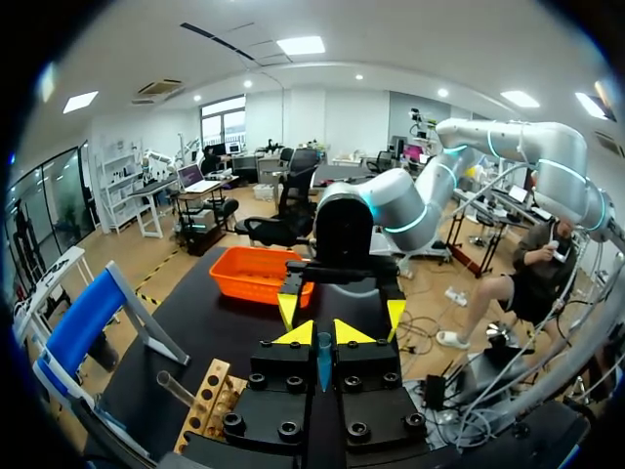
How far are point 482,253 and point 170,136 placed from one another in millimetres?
6965

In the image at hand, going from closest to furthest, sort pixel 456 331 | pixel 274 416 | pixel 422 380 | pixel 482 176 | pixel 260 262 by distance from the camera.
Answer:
pixel 274 416 < pixel 260 262 < pixel 422 380 < pixel 456 331 < pixel 482 176

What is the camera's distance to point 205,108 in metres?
4.300

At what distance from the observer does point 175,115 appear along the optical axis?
3.630 m

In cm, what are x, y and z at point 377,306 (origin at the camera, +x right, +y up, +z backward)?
(15.2, -17.2, -54.9)

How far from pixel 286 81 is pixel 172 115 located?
10.264 ft

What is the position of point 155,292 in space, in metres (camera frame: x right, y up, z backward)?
(-1.625, -0.464, -1.495)

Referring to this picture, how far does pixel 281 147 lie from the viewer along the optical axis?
4.289m

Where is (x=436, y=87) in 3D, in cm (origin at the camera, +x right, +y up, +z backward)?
(227.1, 316.3, -279.0)

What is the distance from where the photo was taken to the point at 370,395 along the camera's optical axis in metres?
0.061

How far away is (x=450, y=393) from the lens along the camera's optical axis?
742 mm

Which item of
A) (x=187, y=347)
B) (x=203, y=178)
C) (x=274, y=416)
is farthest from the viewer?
(x=203, y=178)

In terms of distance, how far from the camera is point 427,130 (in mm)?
1738

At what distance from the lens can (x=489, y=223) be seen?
92.27 inches

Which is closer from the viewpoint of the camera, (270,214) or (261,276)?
(261,276)

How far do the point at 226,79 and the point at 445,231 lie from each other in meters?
4.755

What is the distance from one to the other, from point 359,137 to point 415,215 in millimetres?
4867

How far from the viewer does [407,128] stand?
425.1cm

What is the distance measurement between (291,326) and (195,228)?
8.829 ft

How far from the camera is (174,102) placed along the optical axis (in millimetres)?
3038

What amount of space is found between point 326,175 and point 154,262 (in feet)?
7.438

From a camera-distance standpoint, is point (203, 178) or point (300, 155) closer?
point (203, 178)

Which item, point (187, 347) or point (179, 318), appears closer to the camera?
point (187, 347)
